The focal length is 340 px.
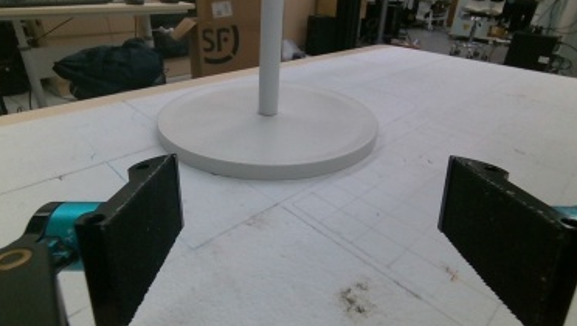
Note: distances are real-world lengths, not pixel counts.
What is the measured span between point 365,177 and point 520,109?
315mm

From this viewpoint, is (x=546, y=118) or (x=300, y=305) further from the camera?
(x=546, y=118)

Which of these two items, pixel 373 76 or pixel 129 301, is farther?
pixel 373 76

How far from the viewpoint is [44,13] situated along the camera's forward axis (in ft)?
4.34

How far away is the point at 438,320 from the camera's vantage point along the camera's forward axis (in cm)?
15.4

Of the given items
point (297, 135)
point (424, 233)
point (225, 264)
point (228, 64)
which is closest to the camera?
point (225, 264)

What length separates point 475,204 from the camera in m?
0.08

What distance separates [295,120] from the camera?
0.33 metres

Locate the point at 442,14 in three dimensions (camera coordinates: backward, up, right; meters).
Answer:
(-3.386, 1.490, 1.548)

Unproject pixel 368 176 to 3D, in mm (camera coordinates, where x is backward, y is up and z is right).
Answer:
(-269, -10, 63)

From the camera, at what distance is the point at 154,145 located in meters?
0.30

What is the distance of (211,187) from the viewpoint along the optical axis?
24.3cm

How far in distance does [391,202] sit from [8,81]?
254.0 centimetres

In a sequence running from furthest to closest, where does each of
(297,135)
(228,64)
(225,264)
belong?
(228,64) > (297,135) > (225,264)

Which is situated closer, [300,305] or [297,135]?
[300,305]

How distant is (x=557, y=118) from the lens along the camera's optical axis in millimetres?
421

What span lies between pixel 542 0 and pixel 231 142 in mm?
3506

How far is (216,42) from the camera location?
1992mm

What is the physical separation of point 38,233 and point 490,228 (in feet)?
0.34

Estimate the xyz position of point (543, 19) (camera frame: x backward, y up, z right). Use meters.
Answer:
(-2.806, 1.187, 2.105)

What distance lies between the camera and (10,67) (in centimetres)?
195.3

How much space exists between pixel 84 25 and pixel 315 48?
173.3cm

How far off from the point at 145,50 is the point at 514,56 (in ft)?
8.37
